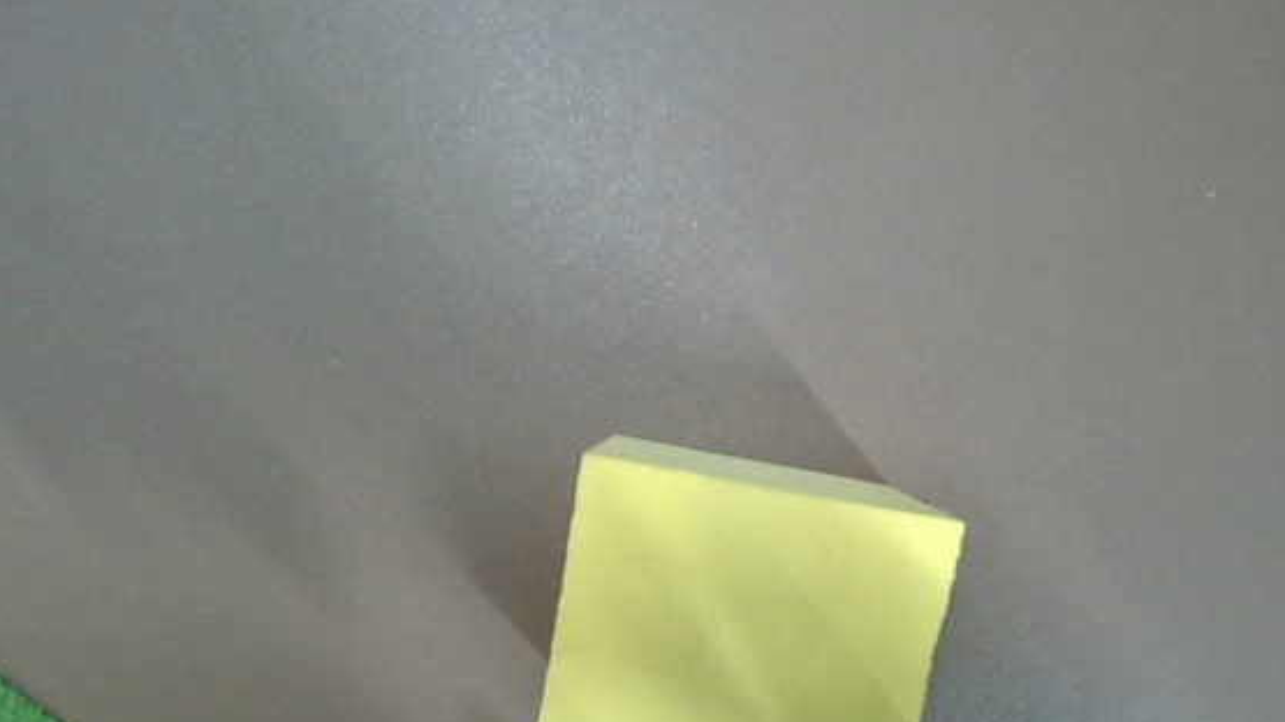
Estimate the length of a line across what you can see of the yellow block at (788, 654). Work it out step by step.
Physical span ≈ 6.2 cm
Edge pixels: (560, 616), (927, 678)
Span in the image = √((927 − 560)² + (678 − 616)²) = 372 px
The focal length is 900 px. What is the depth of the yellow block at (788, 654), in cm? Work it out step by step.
Distance = focal length × physical span / span in the image = 900 × 6.2 / 372 = 15.0 cm
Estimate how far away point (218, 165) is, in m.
0.198
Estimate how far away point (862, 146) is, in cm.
19.8
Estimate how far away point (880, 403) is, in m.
0.203
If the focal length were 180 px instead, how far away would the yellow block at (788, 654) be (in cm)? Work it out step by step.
Distance = focal length × physical span / span in the image = 180 × 6.2 / 372 = 3.0 cm
